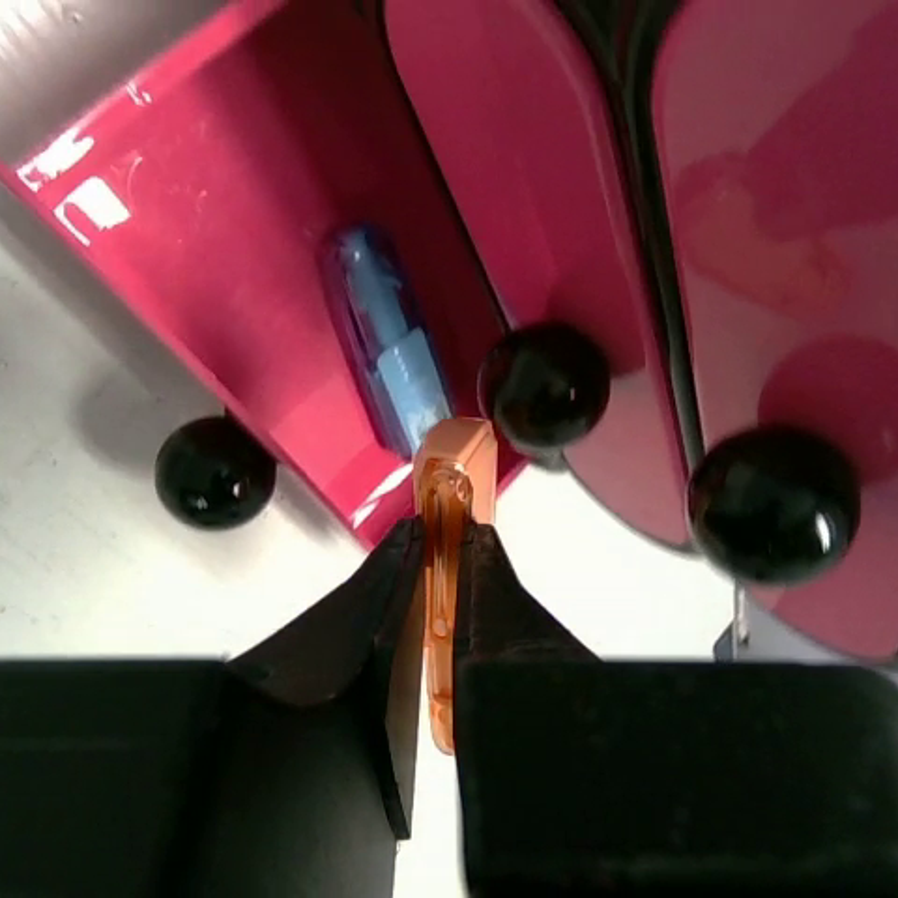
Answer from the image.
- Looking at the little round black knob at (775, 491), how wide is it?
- 29 mm
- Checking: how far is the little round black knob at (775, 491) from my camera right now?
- 128 mm
